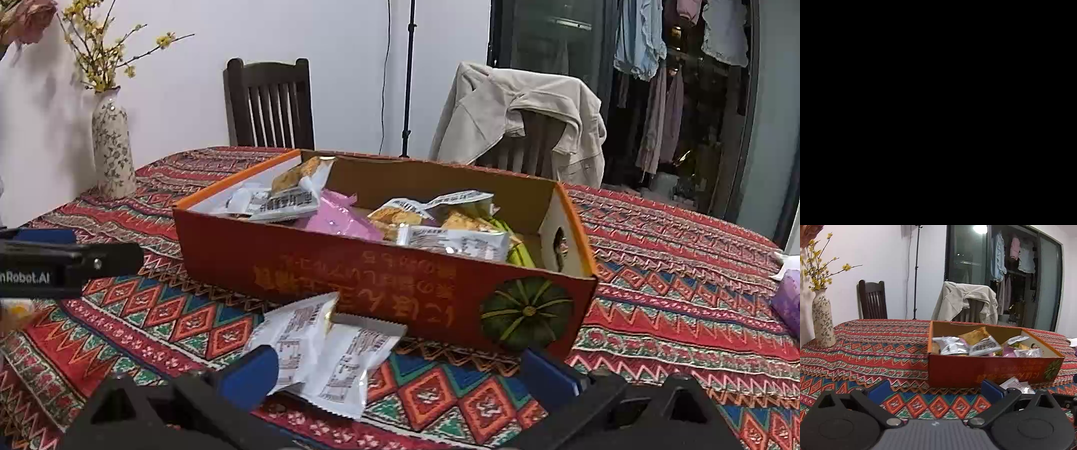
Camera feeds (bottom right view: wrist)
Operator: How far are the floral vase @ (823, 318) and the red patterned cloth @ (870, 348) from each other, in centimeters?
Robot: Close to 18.7 centimeters.
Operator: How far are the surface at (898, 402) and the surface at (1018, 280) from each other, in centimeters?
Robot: Close to 408.1 centimeters.
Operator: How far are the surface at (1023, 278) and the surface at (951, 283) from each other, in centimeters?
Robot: Close to 323.5 centimeters.
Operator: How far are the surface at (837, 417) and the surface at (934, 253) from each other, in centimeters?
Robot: Close to 202.7 centimeters.
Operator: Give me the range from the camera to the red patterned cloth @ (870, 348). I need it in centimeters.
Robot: I'd say 38.4 centimeters.
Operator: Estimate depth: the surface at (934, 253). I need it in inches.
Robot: Its depth is about 66.7 inches.
